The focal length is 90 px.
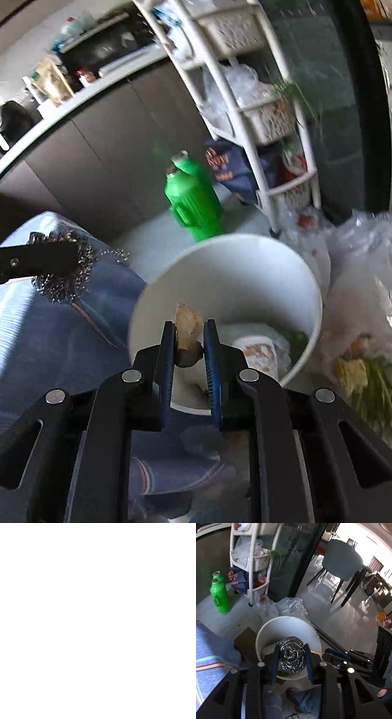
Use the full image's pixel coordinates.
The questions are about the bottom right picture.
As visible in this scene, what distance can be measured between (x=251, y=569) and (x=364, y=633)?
173.9 centimetres

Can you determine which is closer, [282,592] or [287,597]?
[287,597]

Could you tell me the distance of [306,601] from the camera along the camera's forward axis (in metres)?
1.145

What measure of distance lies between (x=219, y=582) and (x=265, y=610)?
486mm

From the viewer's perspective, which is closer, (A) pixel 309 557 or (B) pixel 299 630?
(B) pixel 299 630

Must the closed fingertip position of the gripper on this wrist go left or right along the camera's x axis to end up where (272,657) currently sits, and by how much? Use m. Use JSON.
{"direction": "left", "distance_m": 0.020}

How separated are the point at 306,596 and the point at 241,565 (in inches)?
34.79

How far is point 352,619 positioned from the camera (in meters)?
1.299

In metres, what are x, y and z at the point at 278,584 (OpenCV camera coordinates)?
(-0.140, -0.328, 0.777)

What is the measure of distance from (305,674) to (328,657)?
0.103m

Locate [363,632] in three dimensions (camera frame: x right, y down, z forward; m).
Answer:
(1.174, 0.188, 1.226)

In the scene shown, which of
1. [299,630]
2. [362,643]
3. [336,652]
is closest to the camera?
[336,652]

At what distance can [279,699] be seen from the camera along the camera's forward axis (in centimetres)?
34.9

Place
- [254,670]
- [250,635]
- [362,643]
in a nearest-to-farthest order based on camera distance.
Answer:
[254,670] < [250,635] < [362,643]

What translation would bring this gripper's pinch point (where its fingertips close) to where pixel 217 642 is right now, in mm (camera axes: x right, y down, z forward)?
(-154, 5, 9)

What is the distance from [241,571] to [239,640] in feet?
1.766

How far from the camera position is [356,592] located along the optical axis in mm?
2202

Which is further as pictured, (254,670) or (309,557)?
(309,557)

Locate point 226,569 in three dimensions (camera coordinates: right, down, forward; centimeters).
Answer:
(-73.2, -57.2, 70.0)

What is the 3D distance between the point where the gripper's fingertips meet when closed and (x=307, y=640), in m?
0.210

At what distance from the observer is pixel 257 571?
22.41 inches

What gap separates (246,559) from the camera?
1.582ft

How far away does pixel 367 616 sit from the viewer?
1613 millimetres

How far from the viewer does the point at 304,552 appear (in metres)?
0.477

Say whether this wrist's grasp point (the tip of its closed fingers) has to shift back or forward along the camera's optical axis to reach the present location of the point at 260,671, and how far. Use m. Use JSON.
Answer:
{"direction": "back", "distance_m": 0.060}

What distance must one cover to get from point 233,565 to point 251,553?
0.326m
